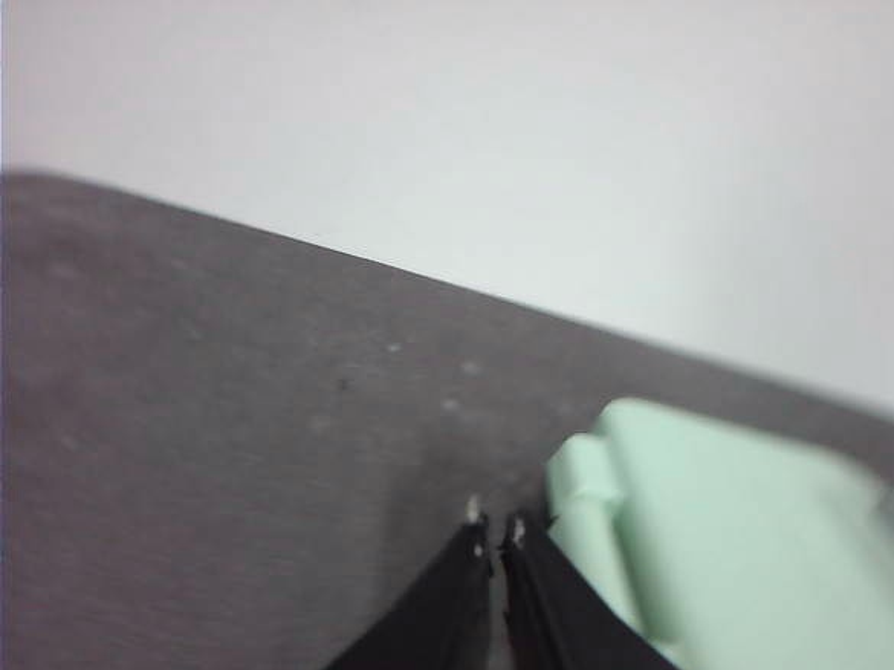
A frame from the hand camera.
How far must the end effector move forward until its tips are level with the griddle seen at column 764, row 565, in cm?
11.9 centimeters

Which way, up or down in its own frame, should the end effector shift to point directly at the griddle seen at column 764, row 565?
down

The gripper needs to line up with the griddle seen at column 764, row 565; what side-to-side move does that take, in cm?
right: 10.0 centimeters

